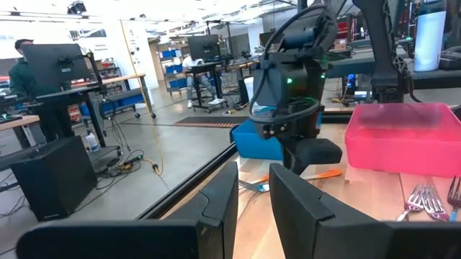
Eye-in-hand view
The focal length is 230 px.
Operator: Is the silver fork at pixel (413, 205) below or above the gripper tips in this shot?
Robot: Below
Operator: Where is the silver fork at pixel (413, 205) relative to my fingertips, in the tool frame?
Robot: 253 mm right; 160 mm down; 184 mm forward
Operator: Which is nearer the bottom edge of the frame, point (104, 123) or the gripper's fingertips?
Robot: The gripper's fingertips
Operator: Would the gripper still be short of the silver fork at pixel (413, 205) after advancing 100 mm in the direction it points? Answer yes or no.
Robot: Yes
